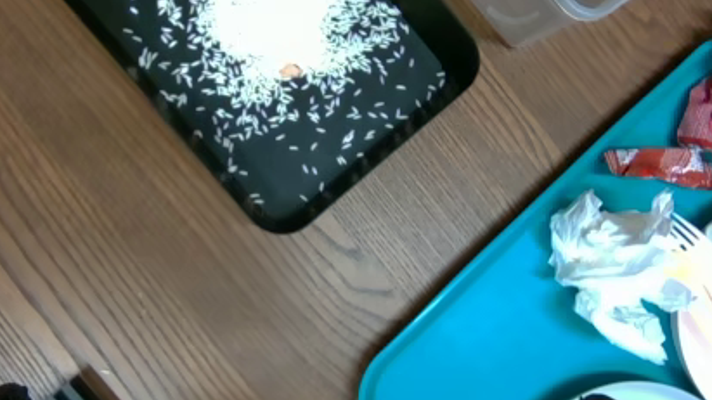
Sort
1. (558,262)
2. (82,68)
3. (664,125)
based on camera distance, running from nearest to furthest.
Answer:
(82,68) → (558,262) → (664,125)

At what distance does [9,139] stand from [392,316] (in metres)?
0.291

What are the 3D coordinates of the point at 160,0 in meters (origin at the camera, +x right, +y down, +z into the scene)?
(-0.135, -0.137, 0.379)

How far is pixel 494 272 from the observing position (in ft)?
1.356

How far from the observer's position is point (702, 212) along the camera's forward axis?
435mm

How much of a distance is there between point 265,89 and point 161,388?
8.63 inches

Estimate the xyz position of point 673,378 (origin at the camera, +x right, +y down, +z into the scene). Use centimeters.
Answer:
(23.3, 13.2, 43.3)

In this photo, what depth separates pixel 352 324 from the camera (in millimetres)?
398

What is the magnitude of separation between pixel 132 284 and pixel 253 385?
0.109 m

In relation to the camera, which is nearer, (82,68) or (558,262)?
(82,68)

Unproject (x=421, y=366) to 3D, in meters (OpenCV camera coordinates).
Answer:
(0.046, 0.118, 0.402)

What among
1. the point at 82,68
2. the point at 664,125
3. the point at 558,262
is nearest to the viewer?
the point at 82,68

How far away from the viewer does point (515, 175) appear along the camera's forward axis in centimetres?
42.2

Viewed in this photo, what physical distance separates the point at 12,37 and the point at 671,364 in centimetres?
52.5

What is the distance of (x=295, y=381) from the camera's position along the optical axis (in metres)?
0.390

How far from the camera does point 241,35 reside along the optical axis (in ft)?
1.271

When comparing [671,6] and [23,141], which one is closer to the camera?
[23,141]

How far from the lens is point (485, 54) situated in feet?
1.384

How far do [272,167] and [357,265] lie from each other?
9.2 centimetres

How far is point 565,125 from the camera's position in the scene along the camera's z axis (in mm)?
430

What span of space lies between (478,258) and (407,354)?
84 millimetres

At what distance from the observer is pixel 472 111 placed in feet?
1.371

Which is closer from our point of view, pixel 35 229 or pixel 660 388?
pixel 35 229
